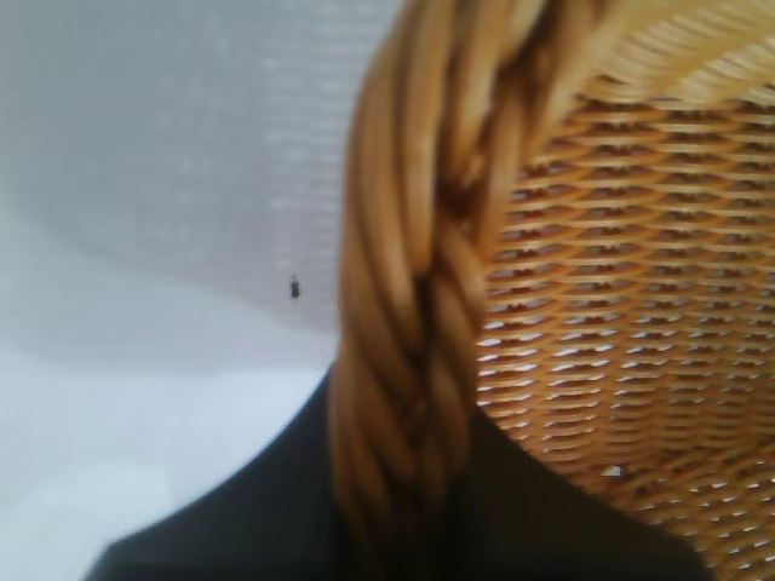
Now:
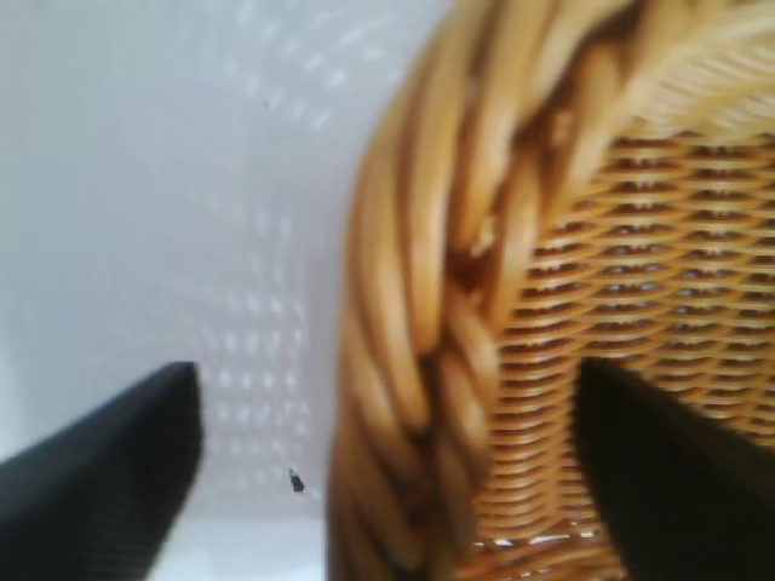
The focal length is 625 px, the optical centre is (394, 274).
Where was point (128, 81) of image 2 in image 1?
out of view
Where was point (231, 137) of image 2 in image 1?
out of view
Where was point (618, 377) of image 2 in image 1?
on the gripper
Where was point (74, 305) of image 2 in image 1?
[174, 83]
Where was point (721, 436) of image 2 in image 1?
on the gripper
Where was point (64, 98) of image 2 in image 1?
out of view
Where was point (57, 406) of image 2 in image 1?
[140, 162]
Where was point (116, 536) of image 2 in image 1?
on the gripper
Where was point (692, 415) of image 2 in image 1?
on the gripper
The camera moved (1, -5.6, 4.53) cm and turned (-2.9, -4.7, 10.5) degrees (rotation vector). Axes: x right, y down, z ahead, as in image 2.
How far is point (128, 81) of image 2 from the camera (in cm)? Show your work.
In image 1: out of view, so can't triangulate
Estimated depth: about 11.4 cm
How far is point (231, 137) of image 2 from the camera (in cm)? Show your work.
In image 1: out of view, so can't triangulate
Estimated depth: about 12.3 cm
